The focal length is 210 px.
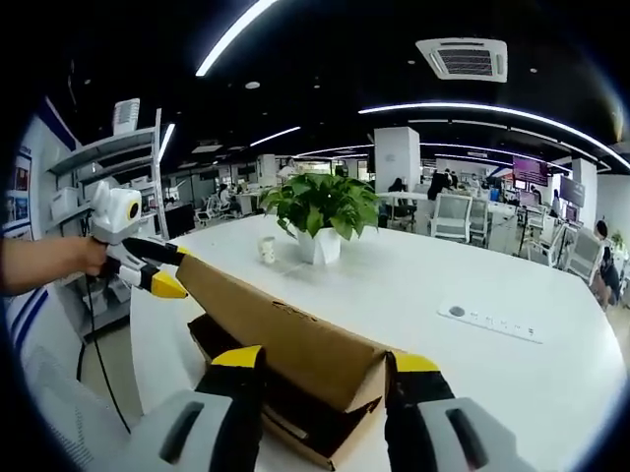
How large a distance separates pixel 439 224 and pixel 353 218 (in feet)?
6.23

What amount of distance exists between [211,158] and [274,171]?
2.24 metres

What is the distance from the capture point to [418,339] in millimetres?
340

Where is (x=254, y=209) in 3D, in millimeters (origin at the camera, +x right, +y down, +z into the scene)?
(-1771, -1137, 5056)

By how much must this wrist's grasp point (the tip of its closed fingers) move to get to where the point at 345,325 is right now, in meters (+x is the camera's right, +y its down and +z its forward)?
(0.032, 0.090, 0.274)

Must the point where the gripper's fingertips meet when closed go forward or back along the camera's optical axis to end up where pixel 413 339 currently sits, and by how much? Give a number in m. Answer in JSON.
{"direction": "forward", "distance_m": 0.215}

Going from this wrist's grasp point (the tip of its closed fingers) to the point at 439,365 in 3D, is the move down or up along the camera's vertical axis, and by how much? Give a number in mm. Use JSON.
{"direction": "down", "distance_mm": 132}

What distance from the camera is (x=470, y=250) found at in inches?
29.70

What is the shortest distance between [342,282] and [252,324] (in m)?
0.45

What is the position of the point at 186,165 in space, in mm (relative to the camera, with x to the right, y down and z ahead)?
(-4305, -2789, 5066)

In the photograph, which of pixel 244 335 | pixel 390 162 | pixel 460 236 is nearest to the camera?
pixel 244 335

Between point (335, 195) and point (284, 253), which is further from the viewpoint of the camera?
point (284, 253)

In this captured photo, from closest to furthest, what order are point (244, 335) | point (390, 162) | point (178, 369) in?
point (244, 335) < point (178, 369) < point (390, 162)

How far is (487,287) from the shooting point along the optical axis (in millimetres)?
469

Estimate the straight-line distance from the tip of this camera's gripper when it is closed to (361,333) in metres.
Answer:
0.28

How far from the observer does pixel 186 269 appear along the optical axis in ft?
0.77

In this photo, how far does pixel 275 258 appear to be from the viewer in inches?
30.34

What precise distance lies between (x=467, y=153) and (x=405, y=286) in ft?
22.41

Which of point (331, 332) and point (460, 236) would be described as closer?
point (331, 332)

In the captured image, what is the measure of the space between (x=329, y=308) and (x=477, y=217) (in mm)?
2799

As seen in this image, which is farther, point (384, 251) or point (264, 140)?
point (264, 140)

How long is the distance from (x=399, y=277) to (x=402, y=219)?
12.769 ft

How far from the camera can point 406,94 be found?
8.749 ft

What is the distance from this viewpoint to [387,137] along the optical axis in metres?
4.52

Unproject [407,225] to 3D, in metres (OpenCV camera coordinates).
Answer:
(1.693, -0.575, 3.944)

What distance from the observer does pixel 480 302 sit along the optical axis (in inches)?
16.27

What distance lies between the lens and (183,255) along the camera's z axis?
269mm
